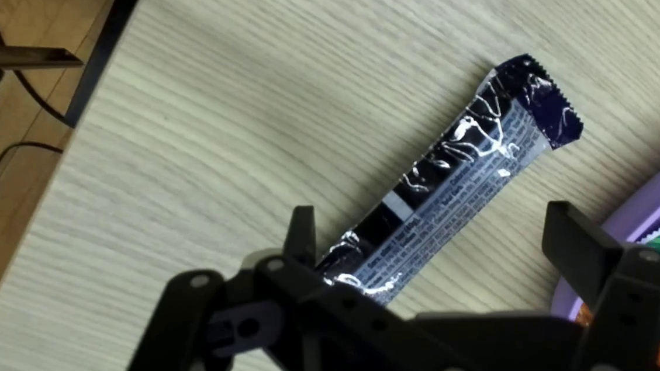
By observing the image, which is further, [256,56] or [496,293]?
[496,293]

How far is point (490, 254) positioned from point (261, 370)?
0.13m

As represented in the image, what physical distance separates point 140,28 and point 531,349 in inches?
6.56

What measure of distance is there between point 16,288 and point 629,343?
0.22 metres

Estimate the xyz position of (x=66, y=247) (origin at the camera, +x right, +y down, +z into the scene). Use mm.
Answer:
(-111, 26, 187)

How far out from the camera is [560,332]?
0.09 meters

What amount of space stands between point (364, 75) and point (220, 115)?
62mm

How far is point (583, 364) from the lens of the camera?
0.07 metres

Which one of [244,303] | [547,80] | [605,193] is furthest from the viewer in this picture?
[605,193]

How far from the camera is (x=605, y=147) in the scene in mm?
201

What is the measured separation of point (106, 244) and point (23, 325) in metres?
0.05

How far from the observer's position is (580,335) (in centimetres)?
8.8

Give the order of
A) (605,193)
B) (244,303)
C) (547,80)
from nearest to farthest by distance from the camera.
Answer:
1. (244,303)
2. (547,80)
3. (605,193)

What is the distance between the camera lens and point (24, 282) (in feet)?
0.62

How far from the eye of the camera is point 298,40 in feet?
0.57

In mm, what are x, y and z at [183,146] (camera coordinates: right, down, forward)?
(-61, -16, 180)

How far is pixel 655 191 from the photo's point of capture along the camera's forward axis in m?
0.20

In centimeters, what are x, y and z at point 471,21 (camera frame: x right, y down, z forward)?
(6.0, -6.9, 17.7)

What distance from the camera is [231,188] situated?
0.19m

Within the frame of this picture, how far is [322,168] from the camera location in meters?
0.19

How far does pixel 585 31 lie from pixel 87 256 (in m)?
0.24

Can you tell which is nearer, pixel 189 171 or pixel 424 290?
pixel 189 171

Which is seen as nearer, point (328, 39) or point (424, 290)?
point (328, 39)
